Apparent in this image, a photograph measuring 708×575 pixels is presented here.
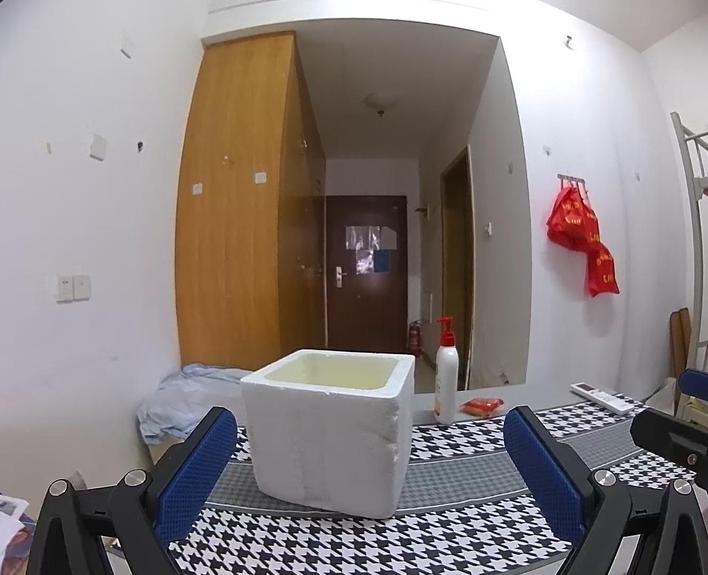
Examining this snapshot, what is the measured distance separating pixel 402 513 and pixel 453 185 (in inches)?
117.46

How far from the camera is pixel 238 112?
152.6 centimetres

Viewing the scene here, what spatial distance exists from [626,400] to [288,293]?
1683 mm

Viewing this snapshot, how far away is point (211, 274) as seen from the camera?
5.103 feet

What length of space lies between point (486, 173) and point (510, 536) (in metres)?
2.13

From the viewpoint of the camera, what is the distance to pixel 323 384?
465mm

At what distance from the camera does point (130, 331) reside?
3.733 ft

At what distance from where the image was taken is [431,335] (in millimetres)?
3518

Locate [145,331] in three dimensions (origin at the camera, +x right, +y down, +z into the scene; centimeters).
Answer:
(-96.0, 17.9, 124.9)

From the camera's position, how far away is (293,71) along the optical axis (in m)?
1.64

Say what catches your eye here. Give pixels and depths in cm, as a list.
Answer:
- houndstooth cloth (367, 553): 24.4 cm
- small red soft packet (483, 406): 56.6 cm
- white foam box (330, 427): 30.4 cm

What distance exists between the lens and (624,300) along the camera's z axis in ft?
4.77

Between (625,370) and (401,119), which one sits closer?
(625,370)

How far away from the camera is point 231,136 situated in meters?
1.53

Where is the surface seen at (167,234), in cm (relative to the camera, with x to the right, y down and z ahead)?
(-96.5, -29.1, 145.9)

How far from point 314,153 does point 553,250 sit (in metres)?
2.25

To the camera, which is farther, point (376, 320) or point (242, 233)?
point (376, 320)

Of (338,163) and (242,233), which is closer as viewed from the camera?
(242,233)
